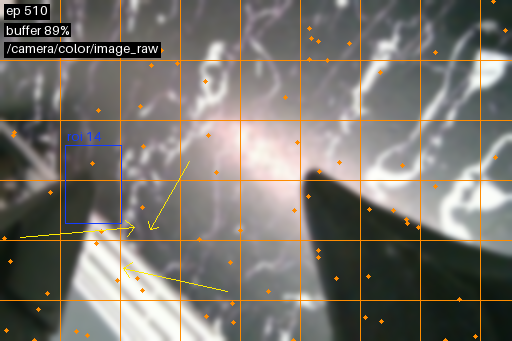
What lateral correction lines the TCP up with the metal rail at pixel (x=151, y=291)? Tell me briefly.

Maybe 4.5 centimetres left.

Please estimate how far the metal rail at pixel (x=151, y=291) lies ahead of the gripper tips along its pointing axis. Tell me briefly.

4.6 centimetres in the pointing direction.

